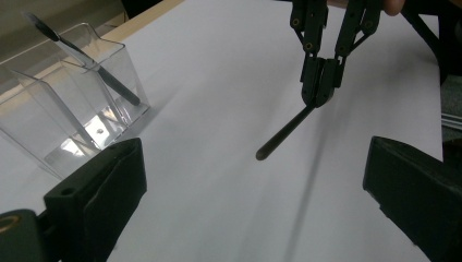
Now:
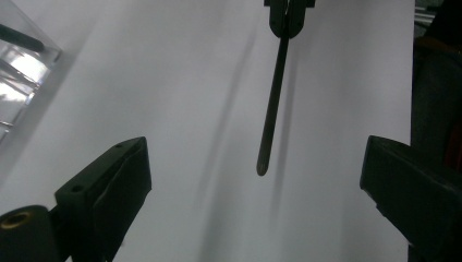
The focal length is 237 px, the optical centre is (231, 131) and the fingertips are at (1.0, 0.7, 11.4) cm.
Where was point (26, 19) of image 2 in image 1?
[137, 80]
